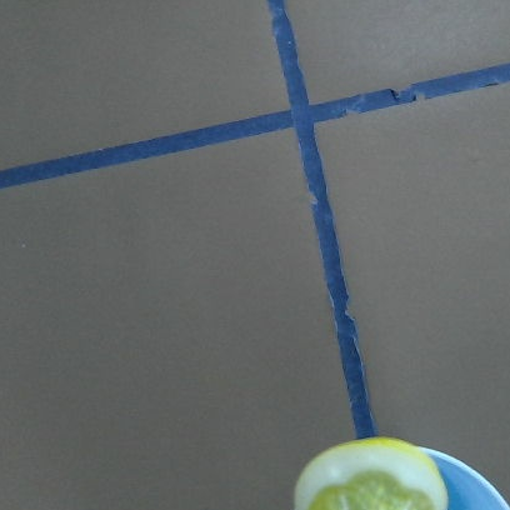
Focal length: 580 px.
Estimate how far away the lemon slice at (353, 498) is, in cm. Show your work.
Real span ≈ 3.6 cm
Edge pixels: (295, 498), (446, 498)
Span in pixels = 446 − 295 = 151 px
Distance = focal length × real span / span in pixels = 580 × 3.6 / 151 = 13.8 cm
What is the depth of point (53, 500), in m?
0.269
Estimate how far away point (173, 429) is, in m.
0.272
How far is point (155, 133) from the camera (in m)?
0.301
